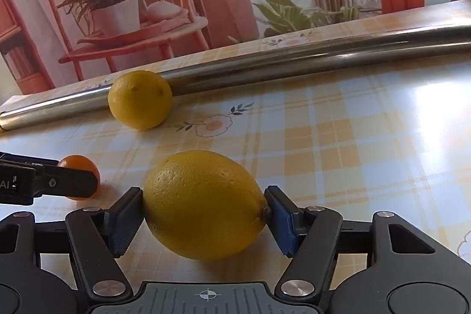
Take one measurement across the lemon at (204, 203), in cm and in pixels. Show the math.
Real size ≈ 4.6 cm
Endpoints: (203, 150), (207, 261)
Size in pixels = √((207 − 203)² + (261 − 150)²) = 111 px
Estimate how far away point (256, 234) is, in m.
0.125
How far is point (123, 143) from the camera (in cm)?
29.1
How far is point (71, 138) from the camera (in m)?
0.335
